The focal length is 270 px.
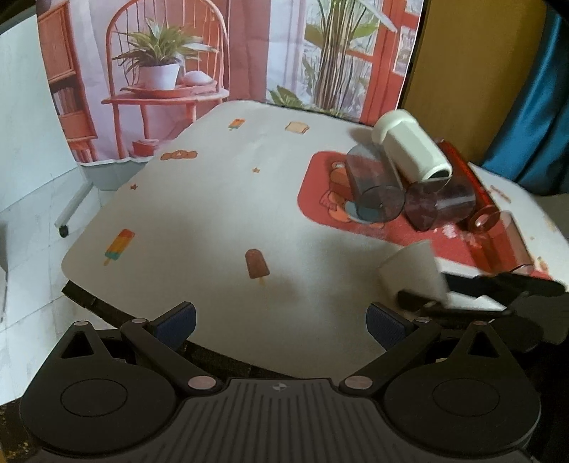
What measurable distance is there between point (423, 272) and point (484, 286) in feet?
0.20

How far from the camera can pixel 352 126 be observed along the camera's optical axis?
491 millimetres

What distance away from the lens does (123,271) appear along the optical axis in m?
0.24

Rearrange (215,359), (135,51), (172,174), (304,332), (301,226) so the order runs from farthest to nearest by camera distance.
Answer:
(135,51) → (172,174) → (301,226) → (304,332) → (215,359)

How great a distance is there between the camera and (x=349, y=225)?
1.018 ft

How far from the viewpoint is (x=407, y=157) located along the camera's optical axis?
34.8 centimetres

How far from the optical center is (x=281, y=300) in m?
0.24

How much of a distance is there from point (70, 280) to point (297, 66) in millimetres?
677

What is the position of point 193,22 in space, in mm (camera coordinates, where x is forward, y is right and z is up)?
(490, -231, 569)

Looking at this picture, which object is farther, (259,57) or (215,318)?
(259,57)

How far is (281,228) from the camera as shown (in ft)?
0.98

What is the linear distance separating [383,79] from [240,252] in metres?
0.62

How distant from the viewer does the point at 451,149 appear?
381mm

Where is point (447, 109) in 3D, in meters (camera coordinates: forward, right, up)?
(0.512, 0.416, 0.330)

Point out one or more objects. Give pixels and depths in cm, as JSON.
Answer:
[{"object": "red mat", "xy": [320, 199], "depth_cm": 33.5}, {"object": "patterned backdrop", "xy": [213, 53], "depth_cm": 56.8}]

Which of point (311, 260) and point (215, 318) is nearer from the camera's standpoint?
point (215, 318)

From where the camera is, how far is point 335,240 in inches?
11.59

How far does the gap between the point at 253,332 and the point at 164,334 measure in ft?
0.42
